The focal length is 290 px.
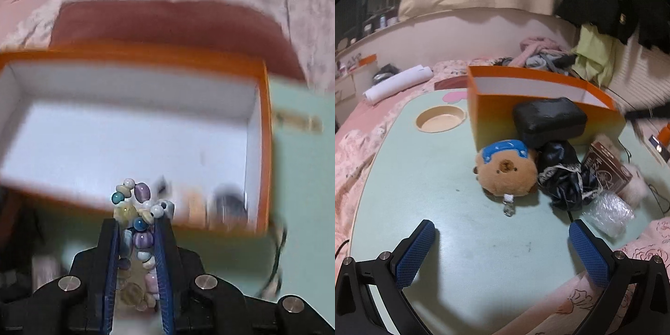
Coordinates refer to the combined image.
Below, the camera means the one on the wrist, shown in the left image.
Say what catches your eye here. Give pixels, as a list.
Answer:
- bead bracelet [141, 216]

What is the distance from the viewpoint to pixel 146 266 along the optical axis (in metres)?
0.120

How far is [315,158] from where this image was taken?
221mm

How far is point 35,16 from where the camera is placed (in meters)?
0.643

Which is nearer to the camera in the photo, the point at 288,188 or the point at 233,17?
the point at 288,188

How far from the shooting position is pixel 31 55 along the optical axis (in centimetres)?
21.1

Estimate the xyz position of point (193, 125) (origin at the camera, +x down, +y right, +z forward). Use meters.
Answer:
(-0.034, 0.022, 0.234)

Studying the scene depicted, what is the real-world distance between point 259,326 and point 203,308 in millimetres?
17

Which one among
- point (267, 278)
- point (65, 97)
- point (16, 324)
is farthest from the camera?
point (65, 97)

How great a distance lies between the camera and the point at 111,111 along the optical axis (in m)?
0.241

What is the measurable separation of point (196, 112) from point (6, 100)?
0.560ft

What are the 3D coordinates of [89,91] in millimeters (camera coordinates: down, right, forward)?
(-67, -68, 240)

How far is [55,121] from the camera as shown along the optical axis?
0.779 ft

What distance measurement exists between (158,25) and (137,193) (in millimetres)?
255

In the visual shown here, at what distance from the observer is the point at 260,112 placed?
192mm

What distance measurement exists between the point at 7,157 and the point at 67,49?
4.15 inches

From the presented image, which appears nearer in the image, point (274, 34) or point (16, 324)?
point (16, 324)

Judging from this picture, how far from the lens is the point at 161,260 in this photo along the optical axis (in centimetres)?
9.4
